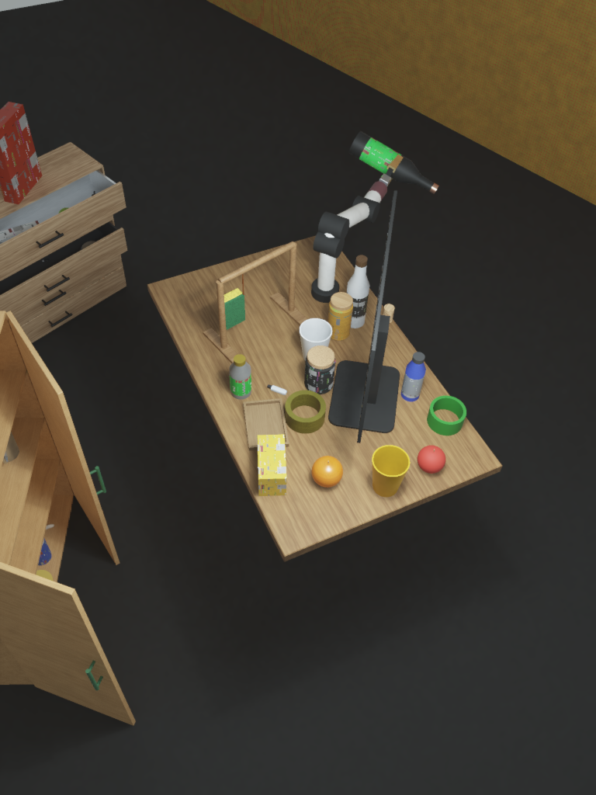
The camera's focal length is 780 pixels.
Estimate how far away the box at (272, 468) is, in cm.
185.9
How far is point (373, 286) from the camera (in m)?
3.583
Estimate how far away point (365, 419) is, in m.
1.979
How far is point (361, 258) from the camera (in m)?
2.028
